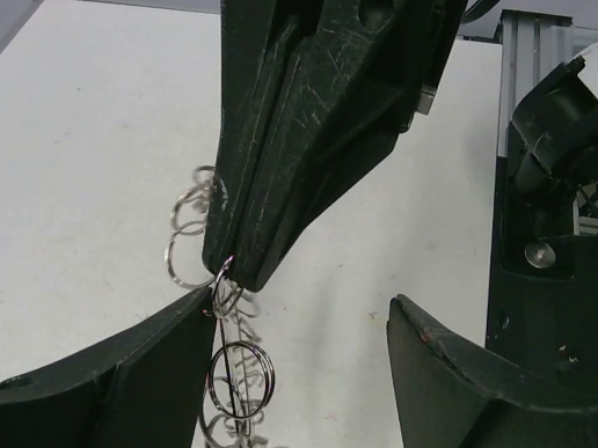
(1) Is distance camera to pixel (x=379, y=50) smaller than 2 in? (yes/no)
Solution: no
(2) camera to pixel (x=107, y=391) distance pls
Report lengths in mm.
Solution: Estimated at 75 mm.
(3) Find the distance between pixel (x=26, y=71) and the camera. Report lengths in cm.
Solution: That's 65.8 cm.
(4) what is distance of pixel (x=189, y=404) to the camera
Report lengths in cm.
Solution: Maybe 12.0 cm.
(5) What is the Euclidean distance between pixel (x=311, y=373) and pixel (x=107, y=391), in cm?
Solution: Estimated: 35.3 cm.
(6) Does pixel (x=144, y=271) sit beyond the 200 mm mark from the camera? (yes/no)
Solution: yes
